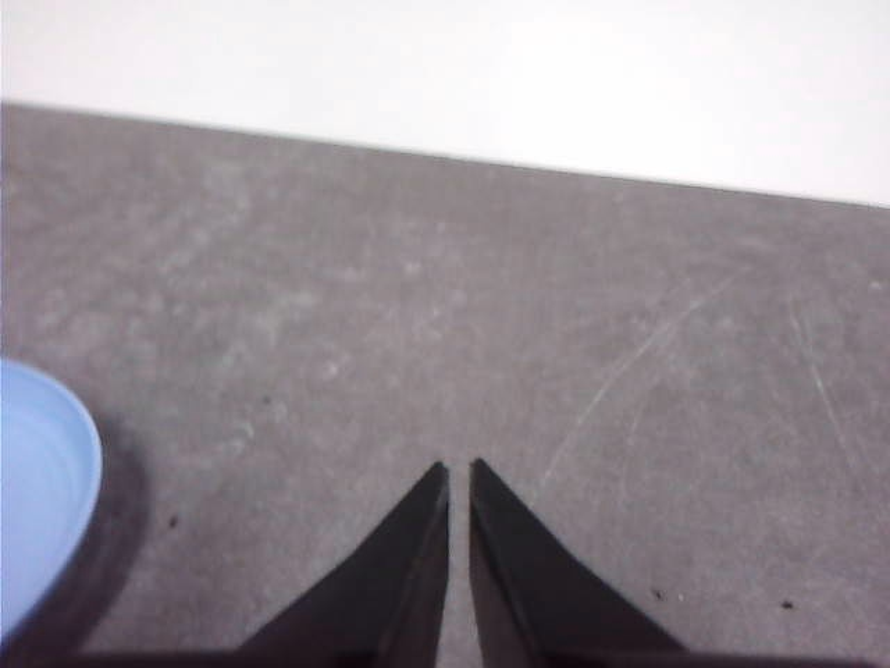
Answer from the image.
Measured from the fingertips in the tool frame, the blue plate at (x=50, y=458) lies 0.173 metres to the left, 0.075 metres down and 0.127 metres forward.
